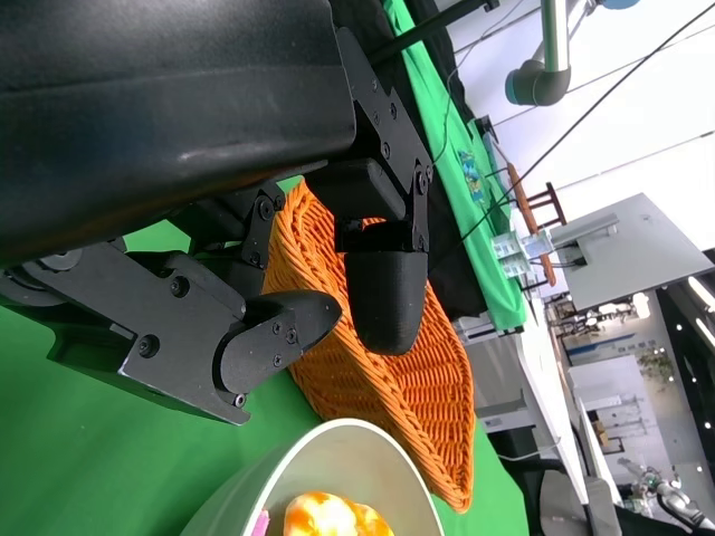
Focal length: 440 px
Prompt: what is distance of the spot at column 545, row 141 to the camera
Round it. Use a full sentence.
Response: The distance between the lens and the spot at column 545, row 141 is 1.9 m.

Prompt: Say the depth of the spot at column 564, row 238. Round it. Use a full sentence.
Response: The picture puts the spot at column 564, row 238 at a depth of 1.5 m.

Prompt: Tell me if the spot at column 604, row 166 is farther away than the spot at column 566, row 430.
Response: yes

Prompt: how much deeper in the frame is the spot at column 546, row 116 than the spot at column 140, row 302
Round it. Use a full sentence.
Response: The depth of the spot at column 546, row 116 exceeds that of the spot at column 140, row 302 by 1.8 m.

Prompt: I'm checking: the spot at column 680, row 24 further than 1.1 m from the camera?
Response: yes

Prompt: Estimate how far the spot at column 604, row 166 lies from the spot at column 546, row 116 in the physical scene. Round it. Use a full sentence.
Response: A string stretched from the spot at column 546, row 116 to the spot at column 604, row 166 would measure 0.3 m.

